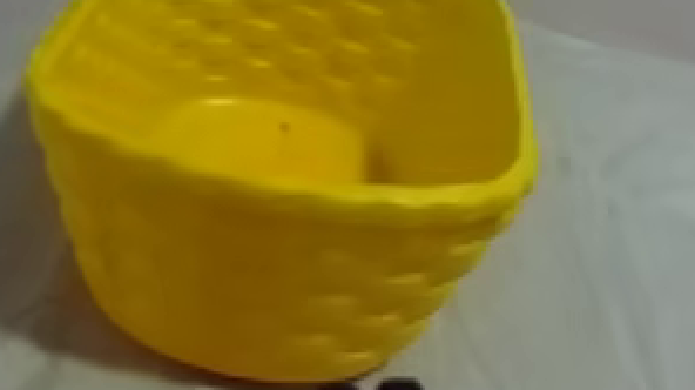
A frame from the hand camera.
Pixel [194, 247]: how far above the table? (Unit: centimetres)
7.7
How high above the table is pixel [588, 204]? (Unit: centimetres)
0.0
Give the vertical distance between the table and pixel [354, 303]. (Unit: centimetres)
6.0
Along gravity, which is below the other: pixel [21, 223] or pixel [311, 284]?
pixel [21, 223]
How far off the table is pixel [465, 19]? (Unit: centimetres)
9.1
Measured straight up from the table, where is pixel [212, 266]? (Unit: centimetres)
7.0
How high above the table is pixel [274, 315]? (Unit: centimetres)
4.9
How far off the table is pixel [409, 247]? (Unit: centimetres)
9.0
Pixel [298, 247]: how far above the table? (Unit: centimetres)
8.6
